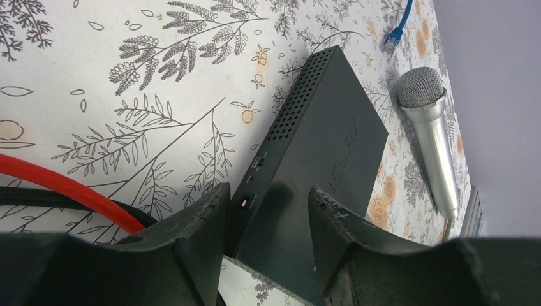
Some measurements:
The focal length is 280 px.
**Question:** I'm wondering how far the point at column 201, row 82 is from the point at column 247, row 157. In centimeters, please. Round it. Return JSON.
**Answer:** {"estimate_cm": 5}

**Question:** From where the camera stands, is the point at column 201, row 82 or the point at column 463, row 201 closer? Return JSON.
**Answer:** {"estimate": "point at column 201, row 82"}

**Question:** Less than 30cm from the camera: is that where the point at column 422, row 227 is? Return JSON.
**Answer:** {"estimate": false}

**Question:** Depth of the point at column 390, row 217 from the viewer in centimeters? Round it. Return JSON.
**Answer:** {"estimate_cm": 30}

